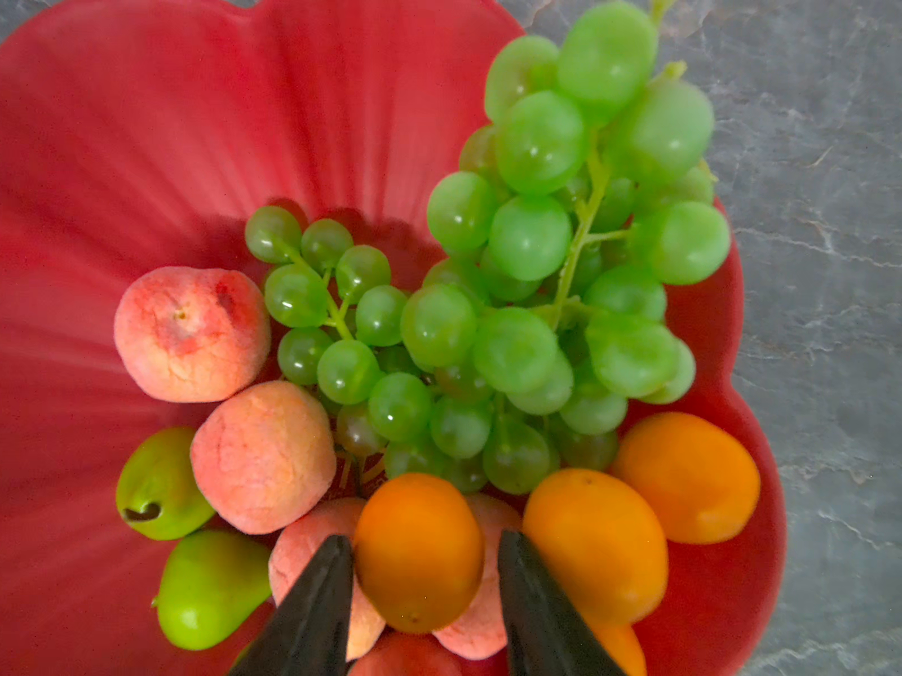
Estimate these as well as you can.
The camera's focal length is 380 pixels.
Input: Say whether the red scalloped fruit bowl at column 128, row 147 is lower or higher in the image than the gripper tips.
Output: higher
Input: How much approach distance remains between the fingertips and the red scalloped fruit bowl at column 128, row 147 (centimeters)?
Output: 6.0
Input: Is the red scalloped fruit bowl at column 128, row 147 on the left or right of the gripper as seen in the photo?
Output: left
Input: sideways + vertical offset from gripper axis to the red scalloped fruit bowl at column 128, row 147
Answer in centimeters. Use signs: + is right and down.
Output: (-8.8, -8.5)
